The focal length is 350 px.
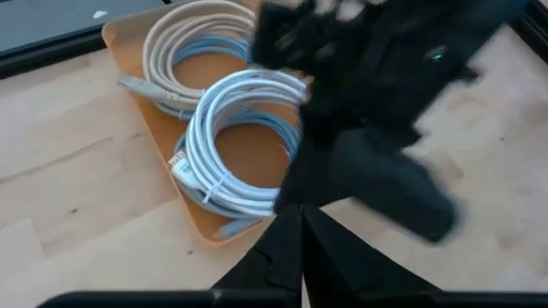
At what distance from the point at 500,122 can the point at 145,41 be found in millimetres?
479

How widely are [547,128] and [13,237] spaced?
0.675 metres

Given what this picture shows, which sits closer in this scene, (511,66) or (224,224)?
(224,224)

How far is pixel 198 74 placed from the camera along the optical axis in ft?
1.359

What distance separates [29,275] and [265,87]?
0.280 meters

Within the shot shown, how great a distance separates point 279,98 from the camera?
1.164 ft

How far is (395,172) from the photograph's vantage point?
0.133m

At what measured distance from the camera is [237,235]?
1.114 ft

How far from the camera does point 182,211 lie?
0.353 meters

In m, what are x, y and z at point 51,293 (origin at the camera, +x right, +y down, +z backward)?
(-0.198, 0.125, -0.301)

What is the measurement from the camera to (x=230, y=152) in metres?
0.381

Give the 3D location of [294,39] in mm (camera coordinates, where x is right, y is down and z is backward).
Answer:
(10, -55, -165)

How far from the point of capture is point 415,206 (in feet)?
0.447

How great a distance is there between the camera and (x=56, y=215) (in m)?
0.328

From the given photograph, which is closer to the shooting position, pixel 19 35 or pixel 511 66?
pixel 511 66

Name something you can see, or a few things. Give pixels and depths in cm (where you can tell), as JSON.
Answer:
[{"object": "white USB cables", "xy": [237, 136]}, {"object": "orange tray", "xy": [130, 39], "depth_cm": 36.2}]

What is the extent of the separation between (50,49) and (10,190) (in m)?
0.162

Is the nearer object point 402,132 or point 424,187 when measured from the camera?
point 424,187
